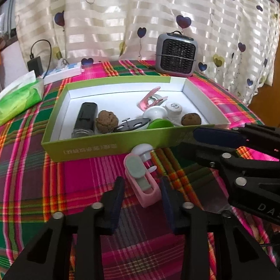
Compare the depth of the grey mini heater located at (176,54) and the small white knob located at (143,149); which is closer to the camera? small white knob
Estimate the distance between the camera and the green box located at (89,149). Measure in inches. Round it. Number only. 5
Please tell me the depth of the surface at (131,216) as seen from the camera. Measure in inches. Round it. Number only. 4
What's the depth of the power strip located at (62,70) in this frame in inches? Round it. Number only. 12
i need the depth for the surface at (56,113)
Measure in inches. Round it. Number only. 6
